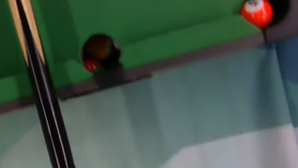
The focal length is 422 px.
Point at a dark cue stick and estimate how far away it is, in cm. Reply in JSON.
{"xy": [44, 85], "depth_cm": 33.9}
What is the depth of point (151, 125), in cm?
43.5
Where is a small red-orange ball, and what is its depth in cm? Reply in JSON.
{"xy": [257, 8], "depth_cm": 36.2}
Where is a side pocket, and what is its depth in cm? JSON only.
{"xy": [100, 53], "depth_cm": 40.2}
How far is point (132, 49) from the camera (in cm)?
35.9
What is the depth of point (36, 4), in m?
0.368
